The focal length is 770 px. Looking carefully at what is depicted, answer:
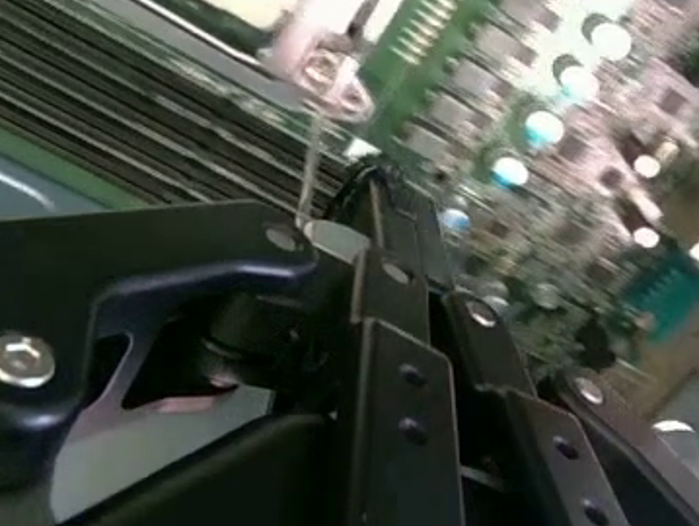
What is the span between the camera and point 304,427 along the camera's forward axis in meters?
0.09

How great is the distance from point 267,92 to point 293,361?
0.355 ft

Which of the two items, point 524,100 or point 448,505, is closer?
point 448,505

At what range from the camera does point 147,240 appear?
0.10m

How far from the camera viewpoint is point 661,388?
0.22 metres

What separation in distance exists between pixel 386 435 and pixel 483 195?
0.15 metres

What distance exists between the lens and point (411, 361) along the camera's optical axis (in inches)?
3.87

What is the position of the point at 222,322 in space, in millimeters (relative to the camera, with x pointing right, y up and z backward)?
(-18, -8, -109)

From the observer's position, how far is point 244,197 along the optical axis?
22.1 cm

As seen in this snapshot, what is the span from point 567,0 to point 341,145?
6.9cm

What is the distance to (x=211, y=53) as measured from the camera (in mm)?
198

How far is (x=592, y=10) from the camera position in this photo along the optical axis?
0.642 ft

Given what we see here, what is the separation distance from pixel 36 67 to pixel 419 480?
0.17 meters

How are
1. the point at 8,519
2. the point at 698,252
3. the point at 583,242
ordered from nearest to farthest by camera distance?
the point at 8,519, the point at 698,252, the point at 583,242

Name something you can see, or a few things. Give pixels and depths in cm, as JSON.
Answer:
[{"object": "thin metal latch rod", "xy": [310, 178], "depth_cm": 21.7}]

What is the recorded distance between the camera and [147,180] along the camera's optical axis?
0.713 ft

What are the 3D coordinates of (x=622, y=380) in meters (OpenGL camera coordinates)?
(0.079, -0.034, -0.224)

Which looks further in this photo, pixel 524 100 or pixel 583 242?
pixel 583 242
